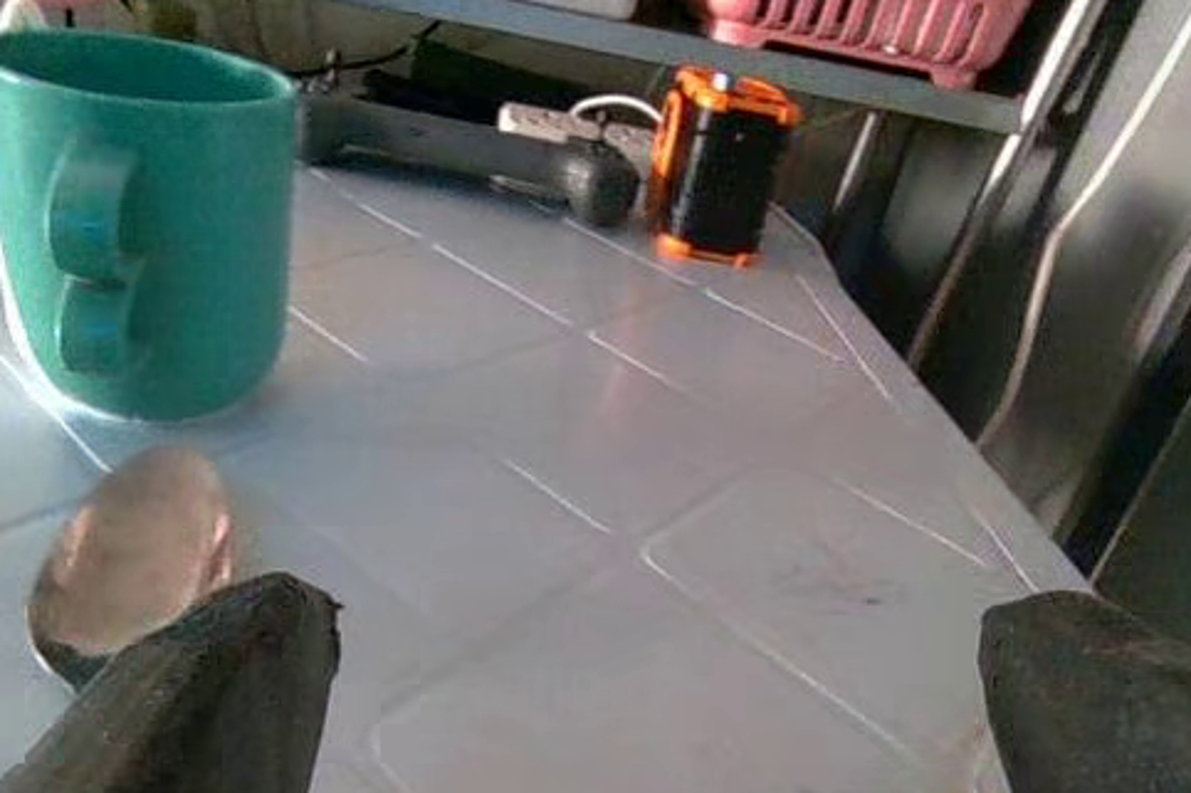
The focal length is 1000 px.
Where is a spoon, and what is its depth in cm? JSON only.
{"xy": [147, 547], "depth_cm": 22.0}
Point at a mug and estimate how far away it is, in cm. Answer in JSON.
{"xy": [137, 156], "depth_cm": 23.7}
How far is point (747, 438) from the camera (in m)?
0.375
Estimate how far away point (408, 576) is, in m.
0.260
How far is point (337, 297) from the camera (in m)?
0.403
